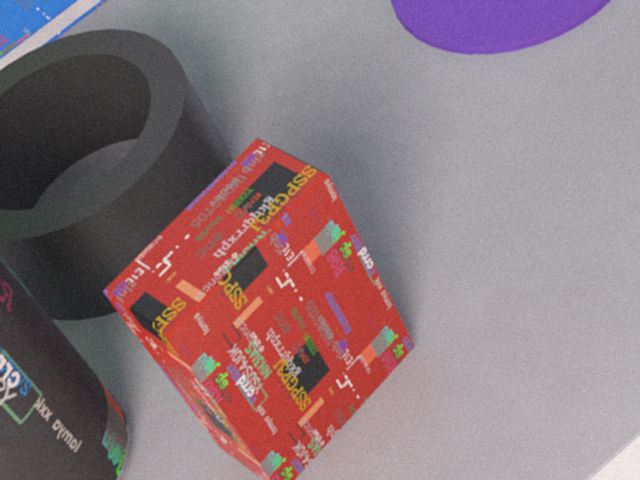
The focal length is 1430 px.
closest to lens, the surface at column 185, row 211 or the surface at column 289, row 28:
surface at column 185, row 211
distance camera to the box @ column 265, row 311 (metres):
0.406
the surface at column 331, row 24–the surface at column 289, row 28 distance (metres):
0.019
